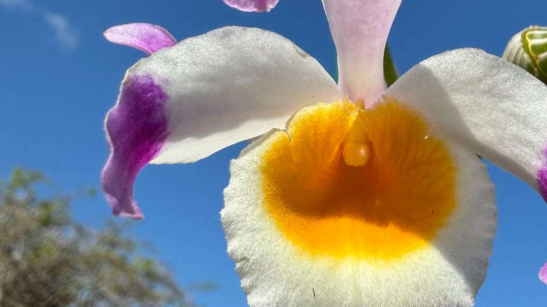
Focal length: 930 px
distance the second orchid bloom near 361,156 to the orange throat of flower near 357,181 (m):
0.007
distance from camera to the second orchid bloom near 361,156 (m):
0.155
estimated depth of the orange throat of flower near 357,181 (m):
0.160
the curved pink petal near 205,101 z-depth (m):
0.151
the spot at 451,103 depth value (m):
0.150
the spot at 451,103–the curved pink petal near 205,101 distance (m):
0.040
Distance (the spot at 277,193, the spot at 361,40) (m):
0.029
